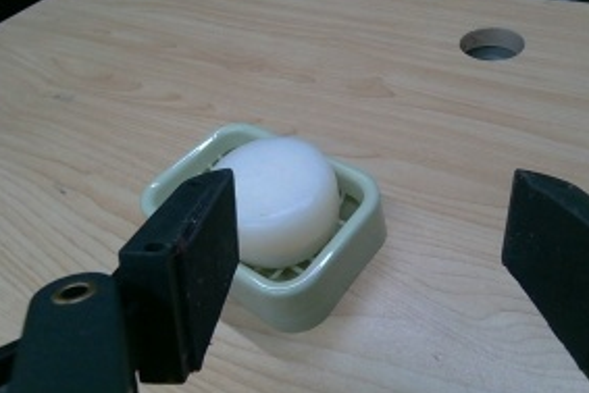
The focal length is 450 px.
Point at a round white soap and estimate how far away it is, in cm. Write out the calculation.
Pixel: (284, 173)
Edge pixels: (266, 139), (300, 260)
Size in the image = √((300 − 266)² + (260 − 139)²) = 126 px
Actual size ≈ 6.4 cm
Depth = focal length × actual size ÷ size in the image = 450 × 6.4 ÷ 126 = 22.9 cm
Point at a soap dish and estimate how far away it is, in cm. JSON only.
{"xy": [290, 294], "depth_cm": 19.9}
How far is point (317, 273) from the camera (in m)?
0.203
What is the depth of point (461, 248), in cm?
23.7
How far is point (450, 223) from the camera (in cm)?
24.9
